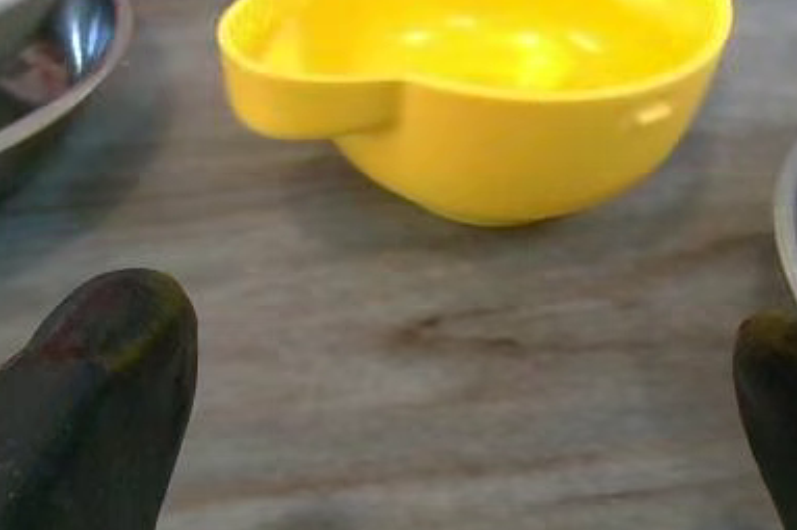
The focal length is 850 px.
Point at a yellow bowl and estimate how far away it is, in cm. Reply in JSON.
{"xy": [504, 53], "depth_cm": 25.0}
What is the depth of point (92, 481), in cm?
6.9
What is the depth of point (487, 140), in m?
0.180
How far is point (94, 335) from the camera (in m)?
0.081
